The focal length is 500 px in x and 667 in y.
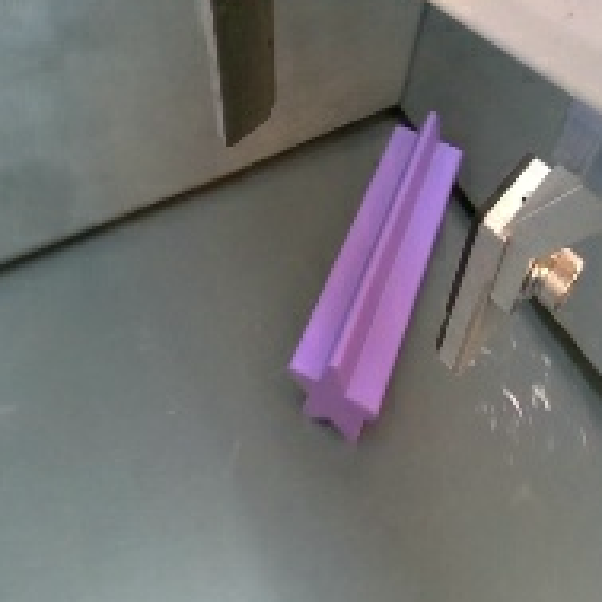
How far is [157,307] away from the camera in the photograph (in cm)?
27.6

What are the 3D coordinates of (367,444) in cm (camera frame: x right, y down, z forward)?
(3.2, 5.2, 23.7)

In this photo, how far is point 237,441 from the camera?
23.8 cm

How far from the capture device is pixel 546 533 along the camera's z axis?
21.7 centimetres

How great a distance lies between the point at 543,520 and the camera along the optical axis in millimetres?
220

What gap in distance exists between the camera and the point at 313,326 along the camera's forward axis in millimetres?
236

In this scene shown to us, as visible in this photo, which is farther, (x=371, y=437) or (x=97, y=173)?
(x=97, y=173)

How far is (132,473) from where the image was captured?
0.230 m

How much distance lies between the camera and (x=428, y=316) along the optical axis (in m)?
0.274

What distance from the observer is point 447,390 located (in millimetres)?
252

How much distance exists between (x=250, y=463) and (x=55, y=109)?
0.185 m

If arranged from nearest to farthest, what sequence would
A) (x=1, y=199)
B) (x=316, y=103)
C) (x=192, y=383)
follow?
1. (x=192, y=383)
2. (x=1, y=199)
3. (x=316, y=103)

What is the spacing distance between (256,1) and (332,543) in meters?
0.163

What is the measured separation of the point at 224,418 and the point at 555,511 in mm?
157

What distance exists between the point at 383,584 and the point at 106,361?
15.9 cm

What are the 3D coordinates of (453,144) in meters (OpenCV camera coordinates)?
(0.098, -0.075, 0.321)

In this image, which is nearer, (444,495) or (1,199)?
(444,495)

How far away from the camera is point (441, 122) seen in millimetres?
329

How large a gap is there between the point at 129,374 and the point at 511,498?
19.1 cm

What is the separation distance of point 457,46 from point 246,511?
0.258 m

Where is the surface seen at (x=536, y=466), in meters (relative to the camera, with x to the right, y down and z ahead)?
(0.112, 0.059, 0.232)

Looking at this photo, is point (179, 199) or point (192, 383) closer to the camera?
point (192, 383)

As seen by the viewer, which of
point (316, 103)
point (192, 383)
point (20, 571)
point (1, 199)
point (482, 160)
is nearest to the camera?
point (20, 571)
